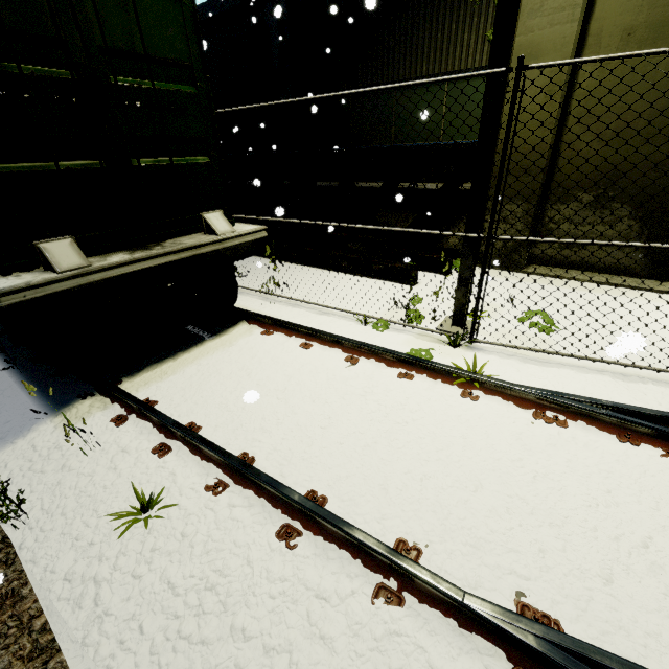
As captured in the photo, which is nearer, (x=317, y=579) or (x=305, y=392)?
(x=317, y=579)

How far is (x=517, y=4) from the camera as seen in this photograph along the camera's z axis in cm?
339

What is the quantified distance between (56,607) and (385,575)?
2.03 m

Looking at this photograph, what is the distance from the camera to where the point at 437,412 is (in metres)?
3.27

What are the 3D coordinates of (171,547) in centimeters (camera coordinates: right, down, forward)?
(-109, 142, 224)

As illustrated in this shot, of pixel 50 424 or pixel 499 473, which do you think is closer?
pixel 499 473

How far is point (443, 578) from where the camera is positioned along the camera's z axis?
6.06 ft

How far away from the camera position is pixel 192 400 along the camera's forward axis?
3.54 metres

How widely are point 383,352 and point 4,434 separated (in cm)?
397

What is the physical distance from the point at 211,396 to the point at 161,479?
103cm

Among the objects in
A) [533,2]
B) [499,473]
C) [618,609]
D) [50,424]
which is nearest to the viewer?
[618,609]

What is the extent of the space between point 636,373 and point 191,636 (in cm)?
503

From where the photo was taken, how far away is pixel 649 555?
6.85 ft

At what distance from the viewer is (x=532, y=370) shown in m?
3.86

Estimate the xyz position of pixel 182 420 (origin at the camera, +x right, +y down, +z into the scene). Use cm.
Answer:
(-147, 84, 324)

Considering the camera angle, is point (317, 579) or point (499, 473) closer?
point (317, 579)

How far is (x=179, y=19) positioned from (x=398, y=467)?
16.4 ft

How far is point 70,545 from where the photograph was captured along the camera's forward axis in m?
2.34

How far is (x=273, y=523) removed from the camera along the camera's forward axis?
2.32 metres

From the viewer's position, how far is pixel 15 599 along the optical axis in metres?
2.12

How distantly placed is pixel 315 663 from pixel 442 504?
1226mm

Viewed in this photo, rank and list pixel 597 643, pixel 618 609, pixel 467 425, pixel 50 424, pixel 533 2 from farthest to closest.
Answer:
pixel 533 2 → pixel 50 424 → pixel 467 425 → pixel 618 609 → pixel 597 643

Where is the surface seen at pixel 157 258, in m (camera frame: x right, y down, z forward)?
(-1.87, -0.80, 3.54)
